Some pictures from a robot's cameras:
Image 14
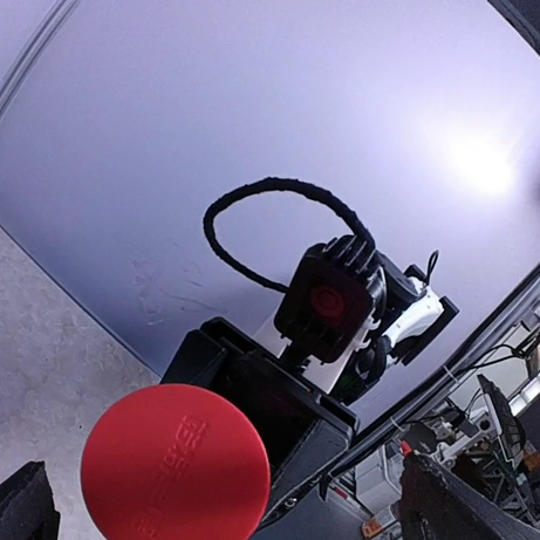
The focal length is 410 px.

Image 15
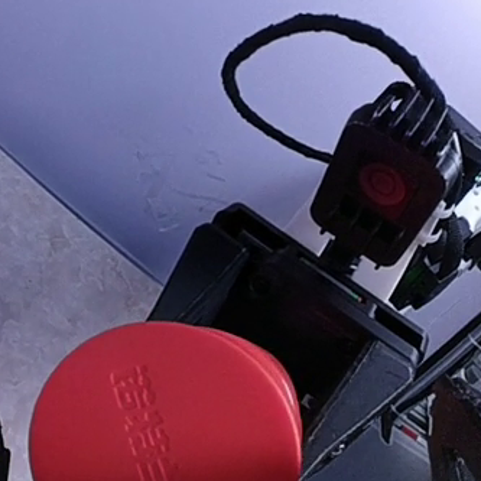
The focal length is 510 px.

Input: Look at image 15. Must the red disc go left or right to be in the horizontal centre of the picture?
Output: Right.
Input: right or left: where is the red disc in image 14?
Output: Left.
